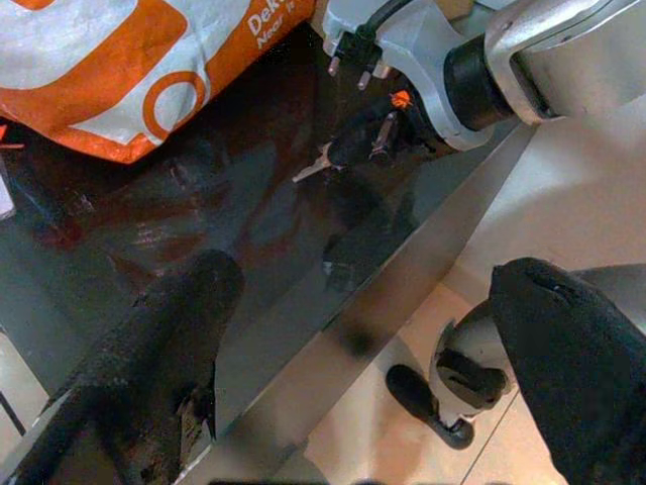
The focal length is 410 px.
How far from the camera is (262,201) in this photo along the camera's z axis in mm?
295

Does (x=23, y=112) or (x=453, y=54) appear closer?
(x=453, y=54)

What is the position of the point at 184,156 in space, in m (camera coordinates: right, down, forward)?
(-0.116, -0.070, 0.322)

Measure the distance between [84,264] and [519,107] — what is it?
28.2 cm

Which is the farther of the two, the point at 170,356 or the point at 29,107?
the point at 29,107

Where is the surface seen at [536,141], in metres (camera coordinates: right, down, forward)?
(0.288, -0.141, 0.555)

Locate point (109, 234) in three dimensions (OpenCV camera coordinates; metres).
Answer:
(-0.156, -0.006, 0.283)

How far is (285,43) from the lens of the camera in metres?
0.390

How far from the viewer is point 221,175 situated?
310mm

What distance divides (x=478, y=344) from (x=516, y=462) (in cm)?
41.3

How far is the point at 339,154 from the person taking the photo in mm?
268

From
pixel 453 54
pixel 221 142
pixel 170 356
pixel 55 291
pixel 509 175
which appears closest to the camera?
pixel 170 356

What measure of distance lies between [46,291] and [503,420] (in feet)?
2.476

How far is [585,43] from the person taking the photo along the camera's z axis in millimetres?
161

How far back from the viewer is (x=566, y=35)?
16.3cm

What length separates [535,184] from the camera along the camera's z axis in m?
0.601

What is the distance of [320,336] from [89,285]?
6.17 inches

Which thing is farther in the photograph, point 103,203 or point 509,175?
point 509,175

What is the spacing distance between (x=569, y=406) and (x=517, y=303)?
23 millimetres

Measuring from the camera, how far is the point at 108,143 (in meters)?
0.312

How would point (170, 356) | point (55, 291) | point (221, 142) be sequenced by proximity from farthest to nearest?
point (221, 142) → point (55, 291) → point (170, 356)

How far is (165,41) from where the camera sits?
0.282m

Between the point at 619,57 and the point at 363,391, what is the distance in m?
0.698
